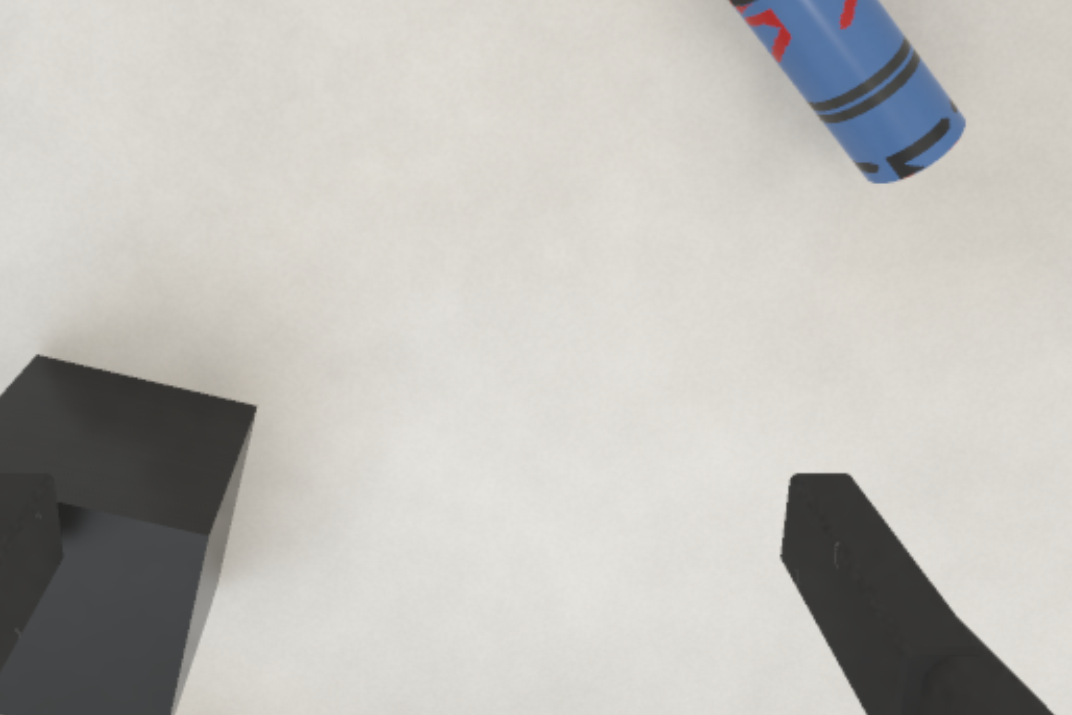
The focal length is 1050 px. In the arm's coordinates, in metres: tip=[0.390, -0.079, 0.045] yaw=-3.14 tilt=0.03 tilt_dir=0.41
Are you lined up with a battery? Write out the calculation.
Battery: at (806, 3)
Where the gripper would land: (427, 383)
Offset right in the picture ≈ 0.046 m
Offset up in the picture ≈ 0.059 m
Picture right, in the arm's axes = (cos(yaw), sin(yaw)) = (cos(-3.14), sin(-3.14)) = (-1.000, -0.002)
Picture up, in the arm's axes = (-sin(yaw), cos(yaw)) = (0.002, -1.000)
Move = offset right × picture right + offset up × picture up = 0.046 × (-1.000, -0.002) + 0.059 × (0.002, -1.000) = (-0.046, -0.059) m
New position = tip + move = (0.390, -0.079) + (-0.046, -0.059) = (0.344, -0.138) m
Distance to move = √((-0.046)² + (-0.059)²) = 0.075 m
Lined up (within 0.02 m)? 0.075 ≥ 0.02, so no
